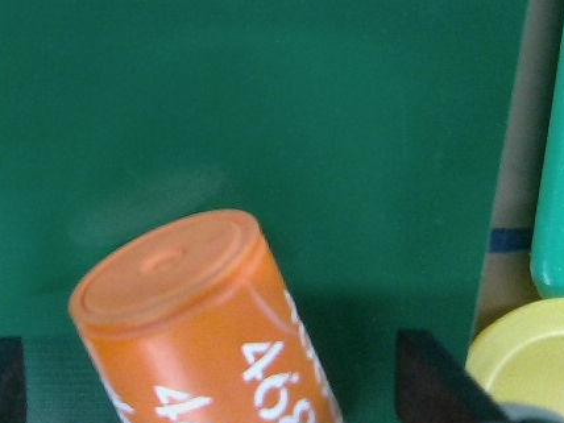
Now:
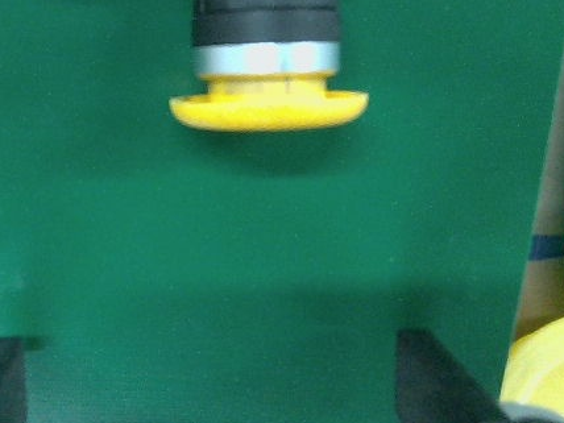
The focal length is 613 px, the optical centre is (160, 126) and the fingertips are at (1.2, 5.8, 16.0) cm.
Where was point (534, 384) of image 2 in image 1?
[497, 369]
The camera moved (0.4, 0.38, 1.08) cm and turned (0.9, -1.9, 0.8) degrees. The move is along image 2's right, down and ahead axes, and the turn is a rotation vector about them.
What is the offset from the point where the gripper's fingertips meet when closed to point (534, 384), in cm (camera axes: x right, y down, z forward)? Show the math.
Same point in image 1: (497, 369)
Lens distortion: small
Without the rotation = (497, 369) rotated by (-0.9, 1.9, -0.8) degrees = (530, 380)
Parallax in x = 530 - 534 = -4 px, too small to triangulate
Depth by eye: about 19.7 cm
Right of the camera = (x - centre x) * depth / focal length = (534 - 160) * 19.7 / 613 = 12.0 cm
Down from the camera = (y - centre y) * depth / focal length = (384 - 126) * 19.7 / 613 = 8.3 cm
From the fingertips = (right, down, depth) - fingertips = (12.0, 8.3, 19.7) - (1.2, 5.8, 16.0) = (10.8, 2.5, 3.7) cm
Between the fingers? no
